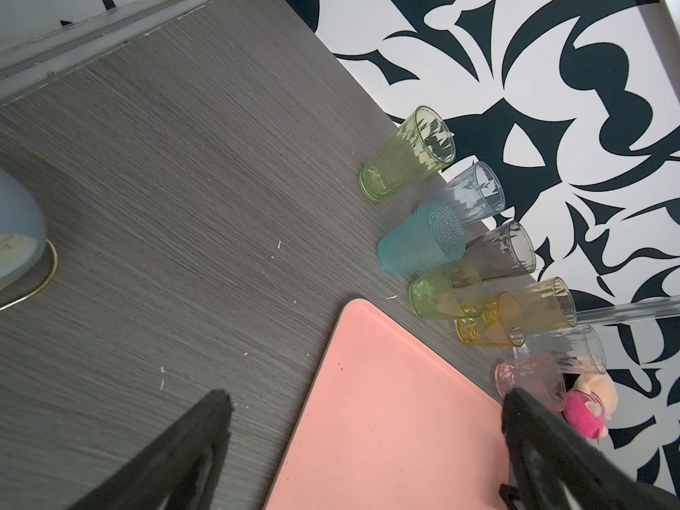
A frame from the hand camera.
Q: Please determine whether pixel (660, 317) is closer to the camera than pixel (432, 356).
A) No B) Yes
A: A)
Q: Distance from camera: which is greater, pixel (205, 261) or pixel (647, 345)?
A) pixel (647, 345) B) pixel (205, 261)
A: A)
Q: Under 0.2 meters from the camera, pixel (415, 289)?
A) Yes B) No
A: B)
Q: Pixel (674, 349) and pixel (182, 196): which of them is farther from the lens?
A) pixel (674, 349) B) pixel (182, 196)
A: A)
